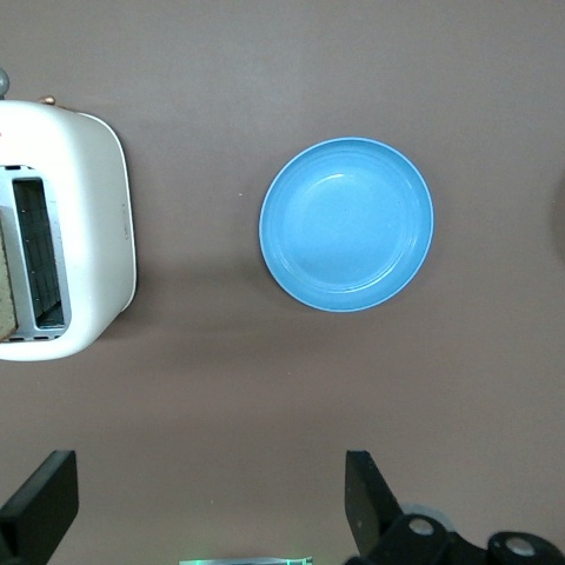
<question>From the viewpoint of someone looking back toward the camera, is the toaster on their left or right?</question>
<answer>Right</answer>
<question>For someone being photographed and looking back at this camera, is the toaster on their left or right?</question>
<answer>Right</answer>
